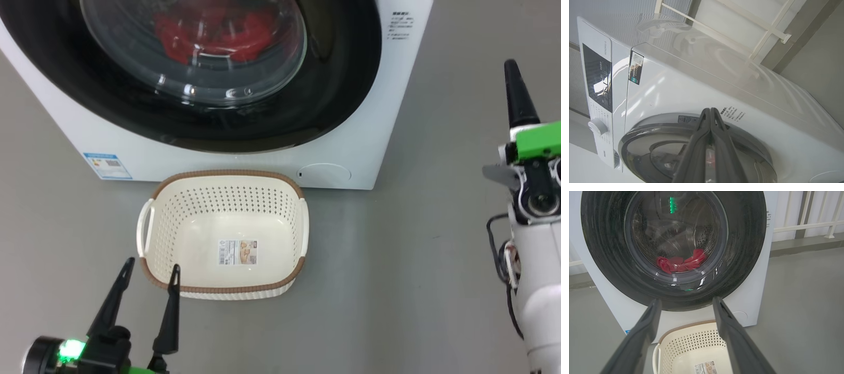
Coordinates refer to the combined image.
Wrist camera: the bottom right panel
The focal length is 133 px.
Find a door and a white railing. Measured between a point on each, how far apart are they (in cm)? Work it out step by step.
Door: pixel (599, 238), depth ≈ 30.3 cm
White railing: pixel (810, 224), depth ≈ 102.2 cm
Offset in the image plane ≈ 123.4 cm
Depth offset = 102.2 - 30.3 = 71.9 cm
Straight-line distance = √(offset in the image plane² + depth offset²) = √(123.4² + 71.9²) = 142.8 cm
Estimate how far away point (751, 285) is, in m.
0.468
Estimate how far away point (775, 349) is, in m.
0.494
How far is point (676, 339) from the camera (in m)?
0.506
